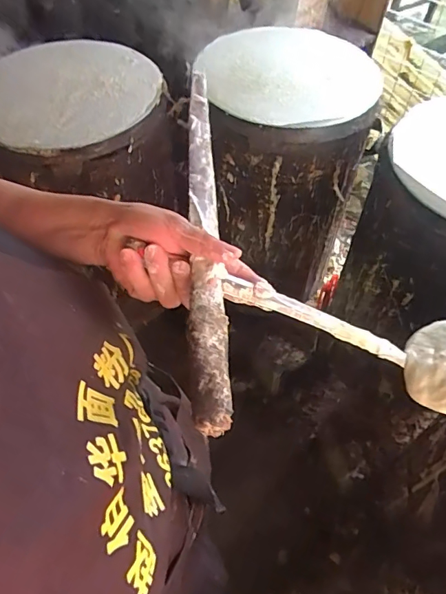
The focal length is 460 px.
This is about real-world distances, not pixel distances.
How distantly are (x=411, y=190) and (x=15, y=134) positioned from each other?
67.3 centimetres

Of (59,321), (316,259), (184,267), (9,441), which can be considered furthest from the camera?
(316,259)

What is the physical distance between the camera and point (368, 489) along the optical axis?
1.232 m

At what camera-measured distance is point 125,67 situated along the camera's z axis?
3.076ft

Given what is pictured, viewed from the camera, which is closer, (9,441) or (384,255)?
(9,441)

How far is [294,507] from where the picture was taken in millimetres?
1271

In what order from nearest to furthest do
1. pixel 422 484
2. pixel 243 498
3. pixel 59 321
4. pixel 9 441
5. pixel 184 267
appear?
1. pixel 9 441
2. pixel 59 321
3. pixel 184 267
4. pixel 422 484
5. pixel 243 498

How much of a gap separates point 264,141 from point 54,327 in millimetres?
640

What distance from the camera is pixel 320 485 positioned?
128.1cm

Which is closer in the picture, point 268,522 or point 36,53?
point 36,53

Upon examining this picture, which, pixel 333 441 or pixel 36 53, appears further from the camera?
pixel 333 441

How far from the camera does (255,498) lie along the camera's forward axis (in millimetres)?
1296

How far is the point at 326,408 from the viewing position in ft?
4.845

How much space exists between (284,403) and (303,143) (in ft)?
2.839

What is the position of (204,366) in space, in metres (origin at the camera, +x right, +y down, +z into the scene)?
(-0.012, 0.047, 0.310)

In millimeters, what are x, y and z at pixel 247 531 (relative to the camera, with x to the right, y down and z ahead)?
(66, 640, 1249)

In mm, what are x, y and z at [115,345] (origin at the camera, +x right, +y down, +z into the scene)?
(-82, 37, 349)

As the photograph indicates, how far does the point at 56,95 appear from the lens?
0.852m

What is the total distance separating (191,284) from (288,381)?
3.970 feet

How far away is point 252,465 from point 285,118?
96.6 centimetres

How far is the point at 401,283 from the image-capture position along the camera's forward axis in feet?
2.770

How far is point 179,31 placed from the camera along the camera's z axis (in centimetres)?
81.7

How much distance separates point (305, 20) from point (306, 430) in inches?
44.28
